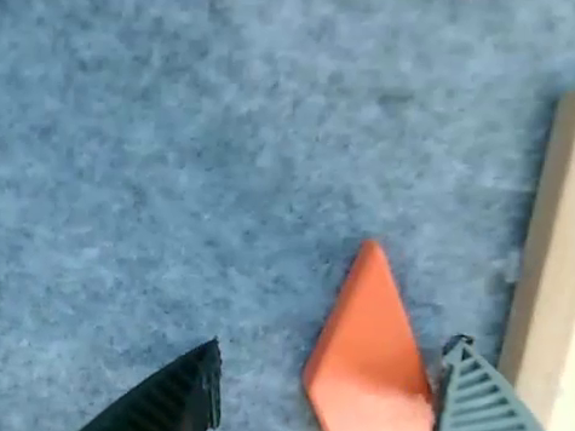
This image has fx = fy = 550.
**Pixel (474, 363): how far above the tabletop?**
1.5cm

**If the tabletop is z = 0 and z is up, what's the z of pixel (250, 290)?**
0.0cm

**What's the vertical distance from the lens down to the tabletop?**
11.5cm

